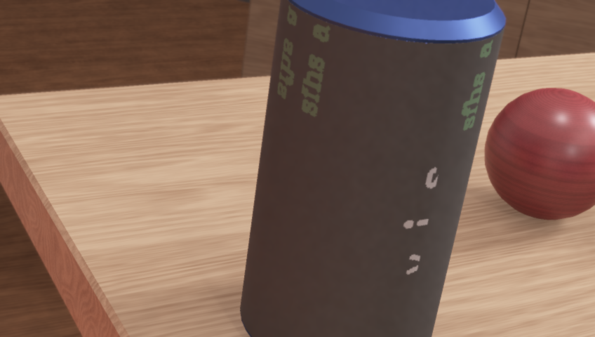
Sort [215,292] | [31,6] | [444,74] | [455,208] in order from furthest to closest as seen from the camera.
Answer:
[31,6] → [215,292] → [455,208] → [444,74]

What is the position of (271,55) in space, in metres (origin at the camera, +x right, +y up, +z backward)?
(-0.038, 0.166, -1.501)

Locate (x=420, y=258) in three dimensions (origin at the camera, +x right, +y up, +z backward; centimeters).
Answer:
(3.7, -2.7, -30.7)

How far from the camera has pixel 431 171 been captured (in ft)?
0.958

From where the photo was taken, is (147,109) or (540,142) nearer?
(540,142)

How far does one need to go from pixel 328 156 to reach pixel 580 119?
0.544 ft

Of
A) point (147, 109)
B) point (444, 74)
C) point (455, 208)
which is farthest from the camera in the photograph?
point (147, 109)

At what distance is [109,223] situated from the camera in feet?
1.291

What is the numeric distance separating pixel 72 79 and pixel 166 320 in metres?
2.428

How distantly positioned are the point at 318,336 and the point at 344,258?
0.030m

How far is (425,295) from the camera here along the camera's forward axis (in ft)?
1.042

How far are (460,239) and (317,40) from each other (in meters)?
0.167

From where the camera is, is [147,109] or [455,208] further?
[147,109]

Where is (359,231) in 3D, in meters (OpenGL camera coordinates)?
(0.018, -0.018, -0.296)

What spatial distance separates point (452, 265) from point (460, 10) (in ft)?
0.469

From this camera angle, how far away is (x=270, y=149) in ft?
1.006

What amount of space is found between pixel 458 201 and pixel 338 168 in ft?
0.143

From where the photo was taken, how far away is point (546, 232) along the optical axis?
436mm

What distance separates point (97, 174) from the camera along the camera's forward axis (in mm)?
427

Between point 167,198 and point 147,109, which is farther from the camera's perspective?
point 147,109

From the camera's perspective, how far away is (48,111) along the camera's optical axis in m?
0.476

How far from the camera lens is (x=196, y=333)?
33.9cm

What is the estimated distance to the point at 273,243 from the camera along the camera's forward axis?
1.027 ft
